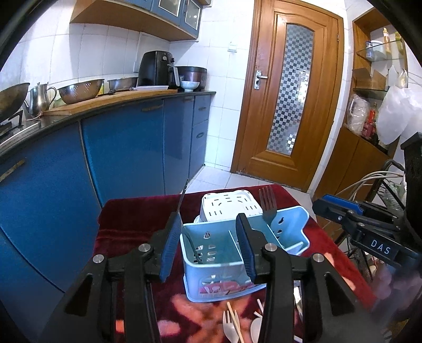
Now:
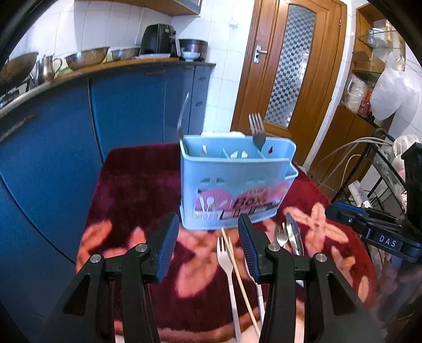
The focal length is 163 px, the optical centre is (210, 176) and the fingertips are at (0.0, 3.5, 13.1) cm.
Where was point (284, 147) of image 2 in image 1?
[295, 216]
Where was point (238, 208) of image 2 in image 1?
[244, 286]
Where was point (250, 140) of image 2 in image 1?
[259, 217]
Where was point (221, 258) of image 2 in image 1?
[226, 330]
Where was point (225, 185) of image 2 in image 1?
[231, 277]
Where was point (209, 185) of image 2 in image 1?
[214, 278]
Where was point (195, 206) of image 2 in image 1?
[200, 291]
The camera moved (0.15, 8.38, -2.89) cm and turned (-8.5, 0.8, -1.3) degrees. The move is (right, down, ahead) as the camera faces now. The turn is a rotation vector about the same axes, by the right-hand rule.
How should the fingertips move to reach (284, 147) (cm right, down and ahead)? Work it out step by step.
Match in image 1: (295, 216)
Lens distortion: too large to triangulate
Depth ≈ 27.3 cm
Right of the camera ≈ 13.6 cm
Down from the camera ≈ -5.2 cm
From the fingertips = (right, down, depth) - fingertips = (13.6, -5.2, 27.3) - (0.0, 3.5, 13.1) = (13.6, -8.7, 14.2) cm
Between the fingers? no
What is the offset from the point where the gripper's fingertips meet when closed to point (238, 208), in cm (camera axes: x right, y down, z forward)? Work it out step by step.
Match in image 1: (244, 286)
Lens distortion: too large to triangulate
Depth ≈ 24.9 cm
Right of the camera ≈ 4.4 cm
Down from the camera ≈ 5.1 cm
From the fingertips = (right, down, depth) - fingertips = (4.4, 5.1, 24.9) - (0.0, 3.5, 13.1) = (4.4, 1.6, 11.8) cm
Between the fingers? no
